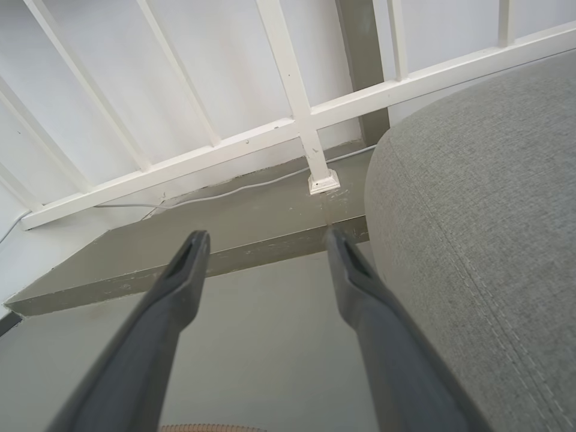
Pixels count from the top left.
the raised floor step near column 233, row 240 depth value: 26.4 in.
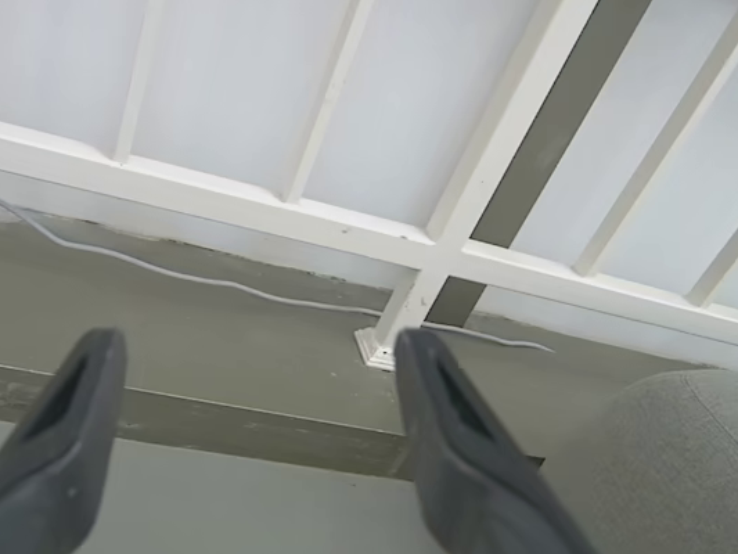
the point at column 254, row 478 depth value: 28.8 in.
